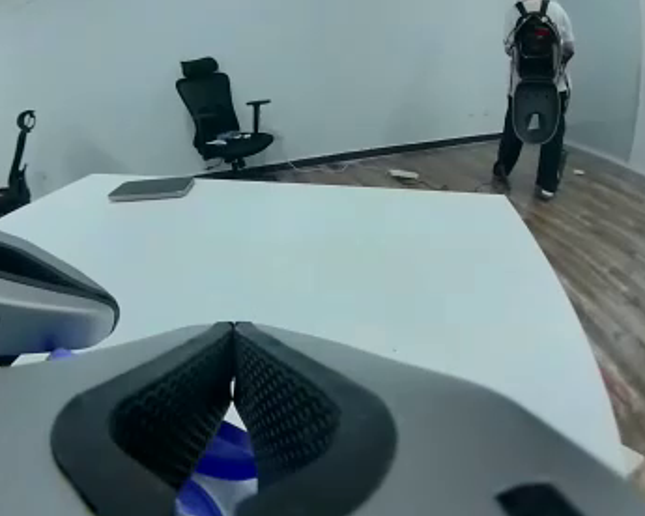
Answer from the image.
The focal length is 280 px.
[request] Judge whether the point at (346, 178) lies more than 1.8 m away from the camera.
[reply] Yes
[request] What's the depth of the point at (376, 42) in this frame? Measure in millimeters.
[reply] Depth: 2153 mm.
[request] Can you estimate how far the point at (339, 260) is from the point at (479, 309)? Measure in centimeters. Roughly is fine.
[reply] About 15 cm.
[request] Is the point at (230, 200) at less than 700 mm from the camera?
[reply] Yes
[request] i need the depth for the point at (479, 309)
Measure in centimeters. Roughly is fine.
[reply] Somewhere near 27 cm.
